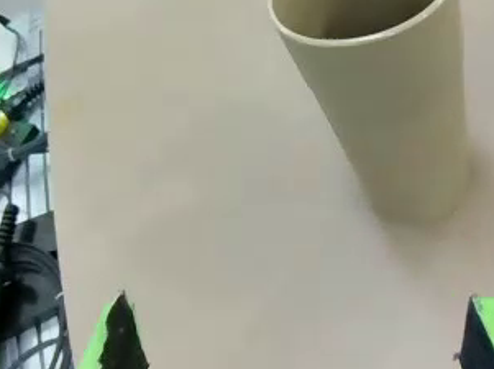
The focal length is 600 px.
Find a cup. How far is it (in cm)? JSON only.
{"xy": [376, 72], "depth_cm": 24.5}
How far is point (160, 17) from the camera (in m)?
0.589
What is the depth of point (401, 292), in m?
0.328
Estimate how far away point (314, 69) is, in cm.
25.8
